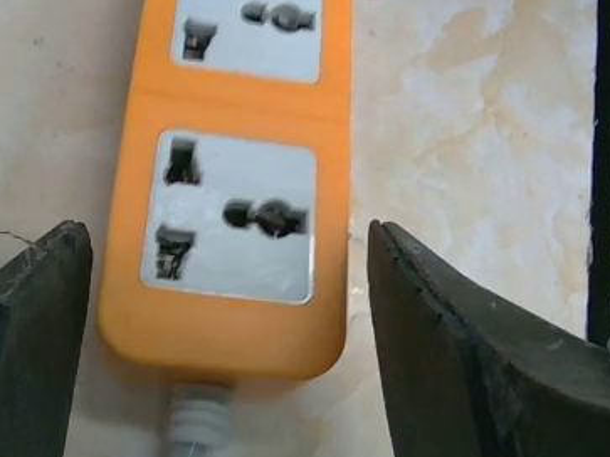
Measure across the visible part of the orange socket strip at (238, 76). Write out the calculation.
True span ≈ 4.8 cm
Endpoints: (134, 70), (348, 84)
Span in pixels = √((348 − 134)² + (84 − 70)²) = 214 px
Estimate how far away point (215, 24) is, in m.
0.163
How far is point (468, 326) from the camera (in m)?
0.092
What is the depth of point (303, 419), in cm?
16.3
